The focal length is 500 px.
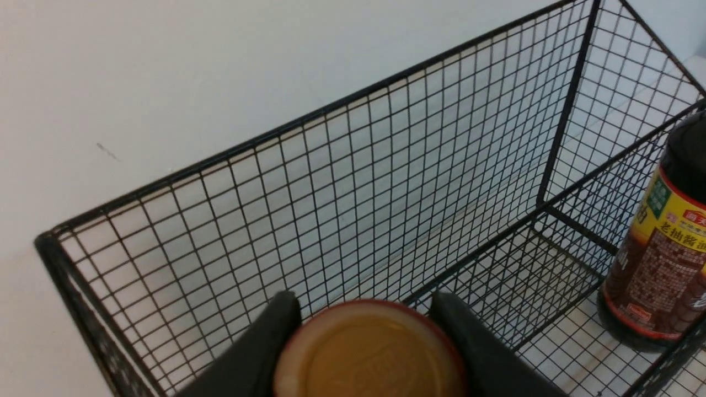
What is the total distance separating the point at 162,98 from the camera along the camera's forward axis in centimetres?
27.3

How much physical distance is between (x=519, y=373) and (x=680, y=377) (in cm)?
42.3

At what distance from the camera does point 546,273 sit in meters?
0.492

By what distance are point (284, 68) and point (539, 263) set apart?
1.088ft

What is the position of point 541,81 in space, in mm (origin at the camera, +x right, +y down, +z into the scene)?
(183, -120, 490)

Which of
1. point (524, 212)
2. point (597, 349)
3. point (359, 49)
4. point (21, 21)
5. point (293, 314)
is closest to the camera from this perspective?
point (293, 314)

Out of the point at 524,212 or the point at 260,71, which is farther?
the point at 524,212

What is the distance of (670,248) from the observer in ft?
1.012

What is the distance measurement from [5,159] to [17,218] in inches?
1.38

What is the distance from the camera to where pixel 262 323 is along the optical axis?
3.84 inches

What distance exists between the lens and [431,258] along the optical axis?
51.2 centimetres

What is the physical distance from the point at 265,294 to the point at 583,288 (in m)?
0.300

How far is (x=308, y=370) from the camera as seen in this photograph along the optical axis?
0.270ft

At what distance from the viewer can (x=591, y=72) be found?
555 millimetres

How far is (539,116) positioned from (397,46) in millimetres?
240

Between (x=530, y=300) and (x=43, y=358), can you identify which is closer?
(x=43, y=358)

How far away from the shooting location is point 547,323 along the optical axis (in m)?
0.448

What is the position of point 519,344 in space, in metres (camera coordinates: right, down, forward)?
(0.143, 0.122, 0.434)

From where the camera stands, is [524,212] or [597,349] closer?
[597,349]

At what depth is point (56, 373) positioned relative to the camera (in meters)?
0.327

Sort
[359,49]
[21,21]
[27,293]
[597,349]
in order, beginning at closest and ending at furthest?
[21,21], [27,293], [359,49], [597,349]

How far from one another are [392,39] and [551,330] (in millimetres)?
289

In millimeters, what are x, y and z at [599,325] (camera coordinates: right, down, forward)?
(219, 108, 448)
